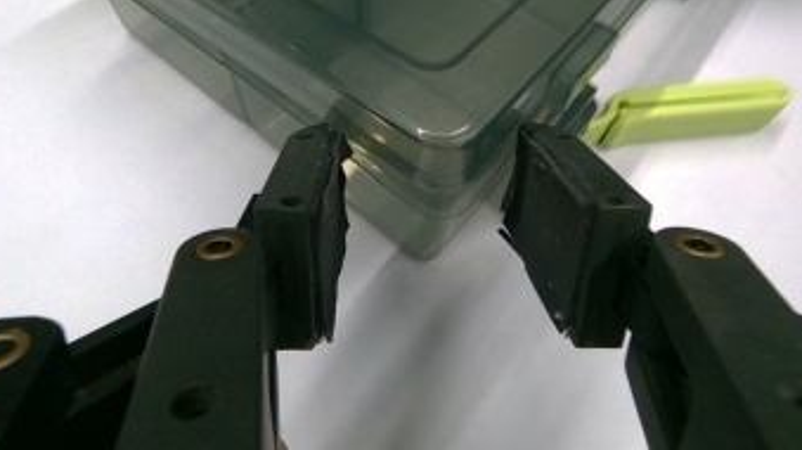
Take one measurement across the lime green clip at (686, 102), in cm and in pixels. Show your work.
Physical span ~ 1.6 cm
Edge pixels: (684, 83), (690, 137)
Apparent span = sqrt((690 - 684)**2 + (137 - 83)**2) = 54 px
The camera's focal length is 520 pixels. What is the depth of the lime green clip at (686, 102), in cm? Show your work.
Distance = focal length * physical span / apparent span = 520 * 1.6 / 54 = 15.4 cm
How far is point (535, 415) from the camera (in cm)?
11.1
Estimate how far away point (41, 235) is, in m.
0.131
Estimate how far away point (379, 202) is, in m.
0.106
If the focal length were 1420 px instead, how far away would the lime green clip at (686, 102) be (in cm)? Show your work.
Distance = focal length * physical span / apparent span = 1420 * 1.6 / 54 = 42.1 cm
